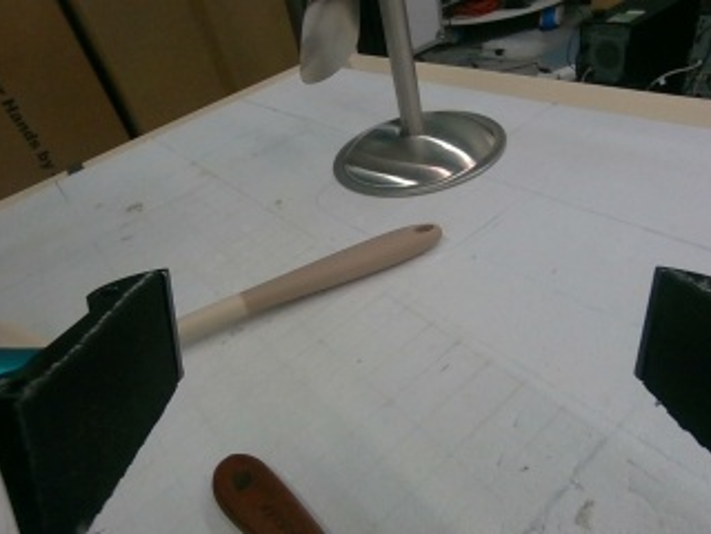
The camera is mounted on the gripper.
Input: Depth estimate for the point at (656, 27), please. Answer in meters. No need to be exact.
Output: ~1.39m.
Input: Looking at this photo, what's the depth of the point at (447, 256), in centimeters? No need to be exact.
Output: ~30cm.
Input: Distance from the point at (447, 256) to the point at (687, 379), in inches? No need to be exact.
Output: ~9in.
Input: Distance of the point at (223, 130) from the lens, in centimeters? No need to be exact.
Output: ~57cm.
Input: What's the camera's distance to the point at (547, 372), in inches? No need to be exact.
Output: ~9in.
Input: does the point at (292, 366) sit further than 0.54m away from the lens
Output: No.
